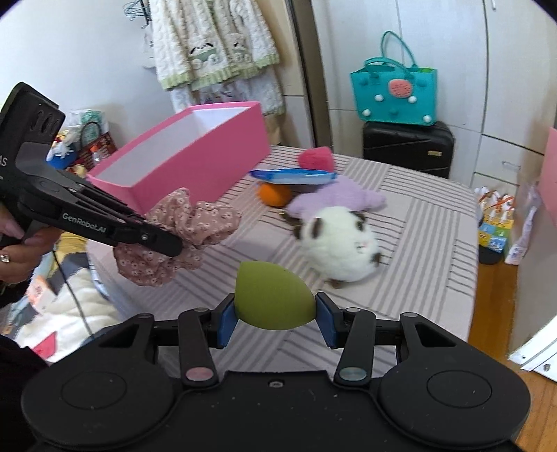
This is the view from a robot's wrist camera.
[request] Would you say pixel (286,67) sits under 21 inches away from the camera? Reply YES or NO.
[reply] NO.
[request] What's the depth of pixel (386,297) in this frame? Give it in inches. No need to be exact.
[reply] 9
[request] How far is pixel (286,43) from where the picture was taken? Give it in inches. No need to be exact.
[reply] 39
[request] depth of pixel (423,308)
Give it in inches. No need to be exact.
[reply] 9
[request] Which of pixel (250,226) and pixel (412,103) is the camera farther from?
[reply] pixel (412,103)
[request] the depth at pixel (109,223)? Give it in inches. No need to be exact.
[reply] 6
[request] In the actual world, pixel (286,43) is how far from pixel (109,223)? Give it in inches. No need to be exact.
[reply] 51
